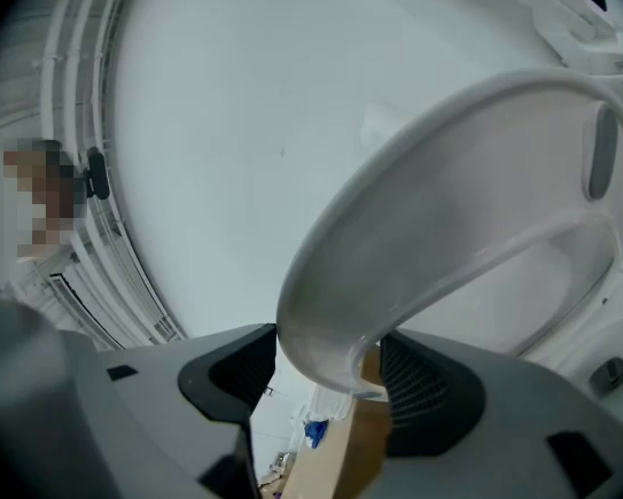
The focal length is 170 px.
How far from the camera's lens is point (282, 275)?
694mm

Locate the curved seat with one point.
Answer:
[466, 215]

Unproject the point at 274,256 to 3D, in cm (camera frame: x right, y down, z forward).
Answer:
(-13.9, 2.6, 65.3)

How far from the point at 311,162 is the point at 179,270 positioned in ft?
3.921

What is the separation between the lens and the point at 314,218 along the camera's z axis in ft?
1.673

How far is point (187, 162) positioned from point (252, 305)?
0.750 metres

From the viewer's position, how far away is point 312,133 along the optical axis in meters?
0.386

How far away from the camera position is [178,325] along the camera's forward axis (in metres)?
2.087

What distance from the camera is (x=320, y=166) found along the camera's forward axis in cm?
42.5

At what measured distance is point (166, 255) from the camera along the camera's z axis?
1.054 metres

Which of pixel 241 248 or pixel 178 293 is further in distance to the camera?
pixel 178 293

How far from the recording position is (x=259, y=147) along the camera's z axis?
45.2 cm

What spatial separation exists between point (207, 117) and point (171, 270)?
116.1 cm

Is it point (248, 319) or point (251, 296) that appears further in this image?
point (248, 319)

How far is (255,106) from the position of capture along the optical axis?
390 millimetres

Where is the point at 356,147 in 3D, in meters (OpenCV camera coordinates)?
(0.104, -0.245, 0.368)

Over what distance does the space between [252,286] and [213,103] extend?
746mm

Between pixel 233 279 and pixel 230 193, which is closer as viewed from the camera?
pixel 230 193
